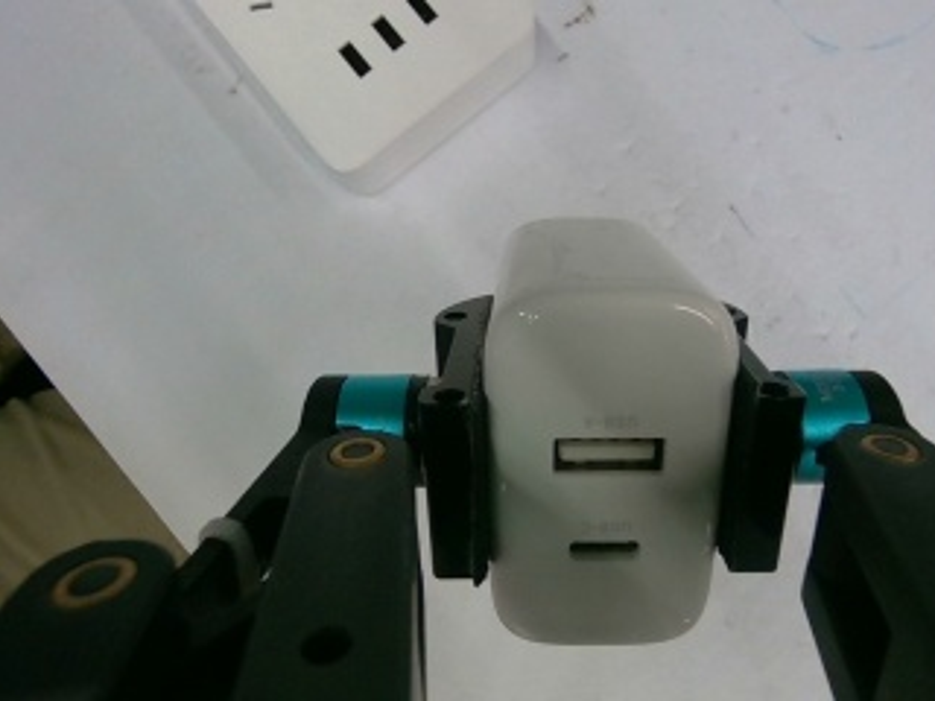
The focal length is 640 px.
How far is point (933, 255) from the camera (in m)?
0.234
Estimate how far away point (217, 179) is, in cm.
23.4
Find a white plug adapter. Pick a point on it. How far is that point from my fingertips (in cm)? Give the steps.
Where the fingertips would meet: pixel (572, 386), depth ≈ 11.2 cm
White plug adapter: pixel (612, 343), depth ≈ 8.0 cm
Forward = object depth - fingertip depth = 8.0 - 11.2 = -3.2 cm
Right of the fingertips ≈ 0.3 cm
Down from the fingertips ≈ -0.7 cm
Total distance = √(forward² + right² + down²) = √((-3.2)² + 0.3² + (-0.7)²) = 3.3 cm
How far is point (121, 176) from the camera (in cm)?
23.4
